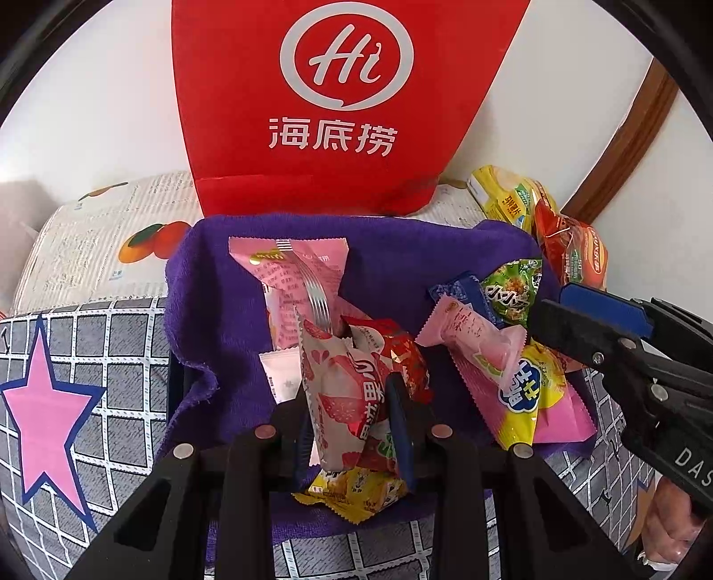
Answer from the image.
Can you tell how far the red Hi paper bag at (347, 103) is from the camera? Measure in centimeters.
14.9

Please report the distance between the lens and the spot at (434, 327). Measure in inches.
7.1

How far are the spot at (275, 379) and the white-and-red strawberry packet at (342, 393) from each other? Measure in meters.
0.059

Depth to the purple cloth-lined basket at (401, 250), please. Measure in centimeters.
22.7

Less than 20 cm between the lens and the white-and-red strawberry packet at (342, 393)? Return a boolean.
True

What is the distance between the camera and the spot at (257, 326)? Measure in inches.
7.2

